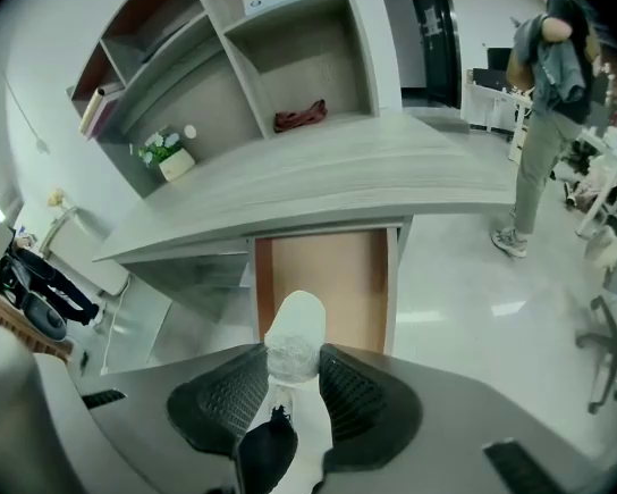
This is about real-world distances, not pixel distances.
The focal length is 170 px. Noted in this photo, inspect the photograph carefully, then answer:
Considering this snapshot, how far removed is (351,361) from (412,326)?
0.609 meters

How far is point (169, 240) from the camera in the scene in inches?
6.60

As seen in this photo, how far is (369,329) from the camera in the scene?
0.769 ft

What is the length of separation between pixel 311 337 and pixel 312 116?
438mm

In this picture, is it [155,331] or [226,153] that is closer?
[226,153]

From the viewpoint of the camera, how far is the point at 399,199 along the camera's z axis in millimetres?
104

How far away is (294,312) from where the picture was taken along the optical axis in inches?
4.49

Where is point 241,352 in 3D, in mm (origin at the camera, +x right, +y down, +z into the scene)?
(-40, 62, 86)

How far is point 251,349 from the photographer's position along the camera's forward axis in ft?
0.301

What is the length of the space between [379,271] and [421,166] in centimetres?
15.0

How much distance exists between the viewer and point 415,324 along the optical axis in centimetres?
52.3

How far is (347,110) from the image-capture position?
0.371m

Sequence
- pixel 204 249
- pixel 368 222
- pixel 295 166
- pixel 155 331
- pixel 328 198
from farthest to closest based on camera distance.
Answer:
1. pixel 155 331
2. pixel 204 249
3. pixel 295 166
4. pixel 368 222
5. pixel 328 198

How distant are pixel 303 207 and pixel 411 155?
123 mm

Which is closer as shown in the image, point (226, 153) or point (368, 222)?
point (368, 222)

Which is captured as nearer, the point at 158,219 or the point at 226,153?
the point at 158,219

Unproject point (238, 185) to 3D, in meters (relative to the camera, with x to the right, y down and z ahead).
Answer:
(-0.087, -0.079, 0.202)

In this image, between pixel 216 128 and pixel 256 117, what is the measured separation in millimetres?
215

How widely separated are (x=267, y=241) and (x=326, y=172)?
0.507ft

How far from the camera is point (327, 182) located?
0.143m

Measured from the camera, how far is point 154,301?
81.1 centimetres

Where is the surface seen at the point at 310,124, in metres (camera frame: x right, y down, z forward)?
(0.007, -0.286, 0.356)

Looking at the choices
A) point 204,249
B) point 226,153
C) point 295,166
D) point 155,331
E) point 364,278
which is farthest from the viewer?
point 155,331
